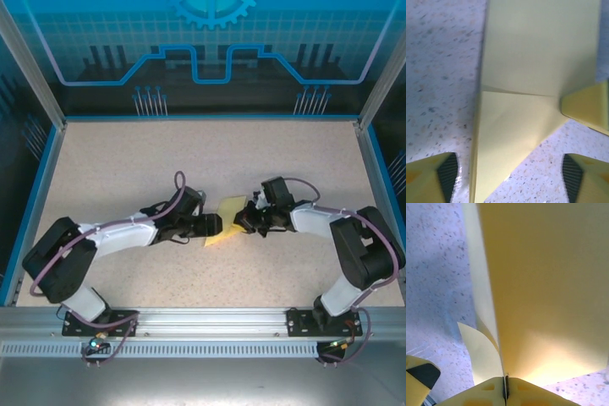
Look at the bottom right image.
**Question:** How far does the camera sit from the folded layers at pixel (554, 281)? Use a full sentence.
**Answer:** The camera sees the folded layers at pixel (554, 281) at a depth of 89 mm.

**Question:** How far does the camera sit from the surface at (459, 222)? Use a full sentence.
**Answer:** The camera sees the surface at (459, 222) at a depth of 134 mm.

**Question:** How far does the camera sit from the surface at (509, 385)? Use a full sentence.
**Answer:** The camera sees the surface at (509, 385) at a depth of 78 mm.

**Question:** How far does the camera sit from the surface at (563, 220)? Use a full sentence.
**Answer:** The camera sees the surface at (563, 220) at a depth of 78 mm.

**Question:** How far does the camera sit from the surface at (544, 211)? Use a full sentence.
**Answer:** The camera sees the surface at (544, 211) at a depth of 81 mm.

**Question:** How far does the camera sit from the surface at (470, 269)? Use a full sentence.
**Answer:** The camera sees the surface at (470, 269) at a depth of 145 mm.

